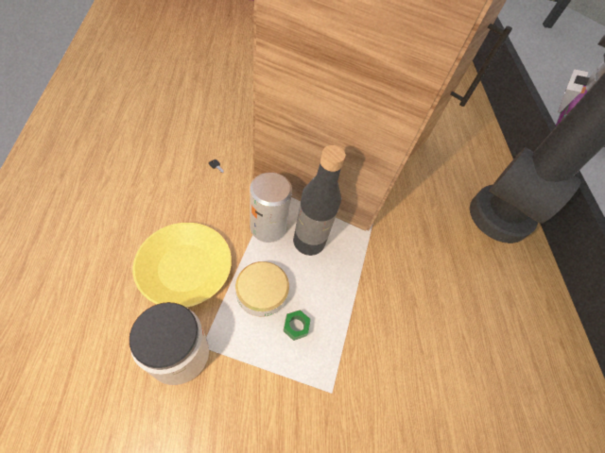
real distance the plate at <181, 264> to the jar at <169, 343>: 7.6 in
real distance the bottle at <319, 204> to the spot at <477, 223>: 14.9 in
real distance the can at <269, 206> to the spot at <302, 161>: 4.5 in
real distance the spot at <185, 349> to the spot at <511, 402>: 19.4 in
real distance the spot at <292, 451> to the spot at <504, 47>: 39.3 in
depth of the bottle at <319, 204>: 20.5 in
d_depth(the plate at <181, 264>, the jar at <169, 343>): 6.8 in
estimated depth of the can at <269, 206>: 21.7 in
